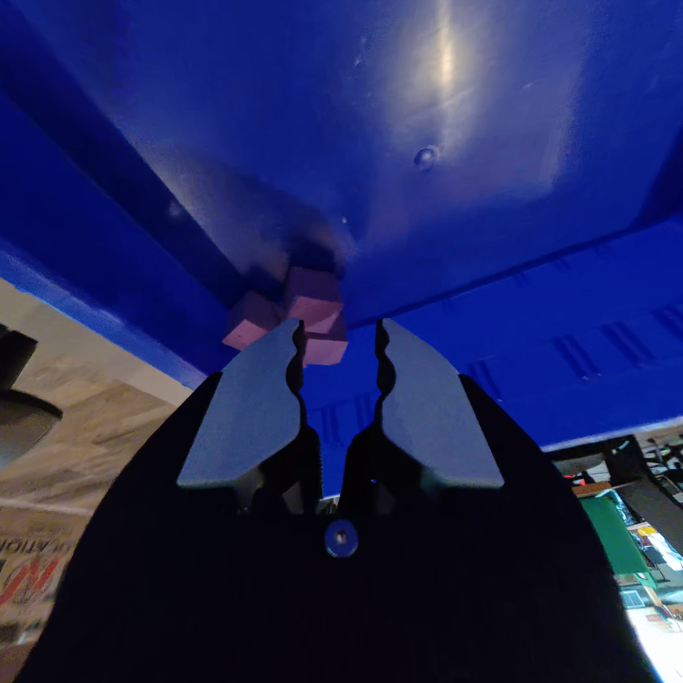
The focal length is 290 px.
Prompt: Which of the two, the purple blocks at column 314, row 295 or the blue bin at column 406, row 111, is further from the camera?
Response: The purple blocks

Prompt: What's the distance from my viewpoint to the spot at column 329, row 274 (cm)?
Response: About 16.3 centimeters

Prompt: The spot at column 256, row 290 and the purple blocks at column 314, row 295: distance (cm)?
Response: About 4.3 centimeters

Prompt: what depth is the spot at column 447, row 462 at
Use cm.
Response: About 6.7 centimeters

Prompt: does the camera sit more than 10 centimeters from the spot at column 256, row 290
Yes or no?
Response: Yes

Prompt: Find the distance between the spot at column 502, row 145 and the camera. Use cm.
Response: About 12.5 centimeters

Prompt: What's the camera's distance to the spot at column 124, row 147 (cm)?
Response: About 11.0 centimeters

